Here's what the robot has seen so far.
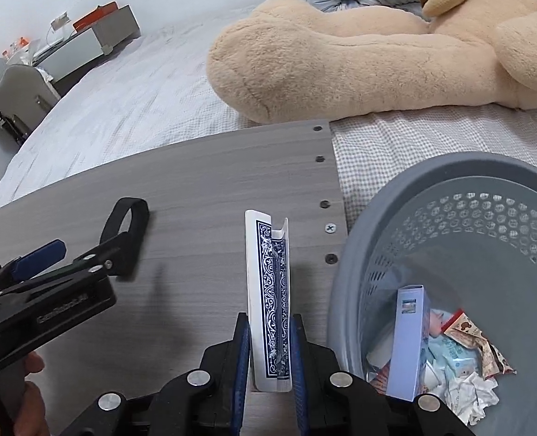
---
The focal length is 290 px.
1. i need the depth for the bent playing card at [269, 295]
0.122 m.
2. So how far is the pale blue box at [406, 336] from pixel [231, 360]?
0.238 m.
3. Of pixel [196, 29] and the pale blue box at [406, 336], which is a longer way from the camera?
Pixel [196, 29].
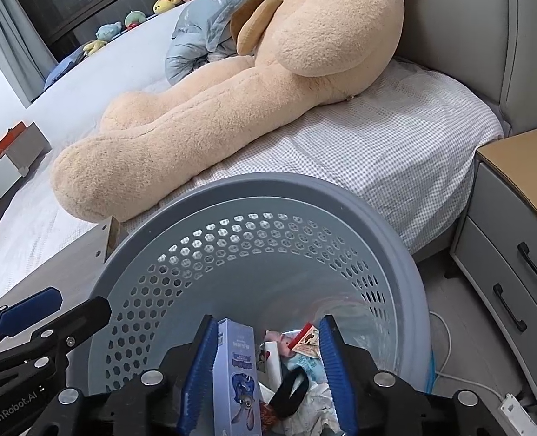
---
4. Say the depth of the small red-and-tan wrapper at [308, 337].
0.346 m.
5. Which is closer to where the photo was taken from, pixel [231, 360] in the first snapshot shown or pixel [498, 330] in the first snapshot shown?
Pixel [231, 360] in the first snapshot shown.
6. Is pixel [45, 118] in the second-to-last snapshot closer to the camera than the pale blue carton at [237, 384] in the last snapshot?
Nope.
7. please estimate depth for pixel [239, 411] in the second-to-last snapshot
0.064 m.
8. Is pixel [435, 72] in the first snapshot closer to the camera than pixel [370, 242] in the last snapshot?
Nope.
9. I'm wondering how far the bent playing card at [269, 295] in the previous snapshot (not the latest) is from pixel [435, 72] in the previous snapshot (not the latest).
0.445 m.
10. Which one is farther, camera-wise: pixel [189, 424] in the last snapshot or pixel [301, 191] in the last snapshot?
Pixel [301, 191] in the last snapshot.
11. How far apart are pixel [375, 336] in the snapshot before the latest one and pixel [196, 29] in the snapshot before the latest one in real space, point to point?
1.382 m.
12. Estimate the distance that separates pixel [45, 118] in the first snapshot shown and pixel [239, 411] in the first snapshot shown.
1.439 m.
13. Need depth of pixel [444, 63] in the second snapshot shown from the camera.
0.539 m.
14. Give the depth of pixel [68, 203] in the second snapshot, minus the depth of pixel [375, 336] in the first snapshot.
0.096 m.
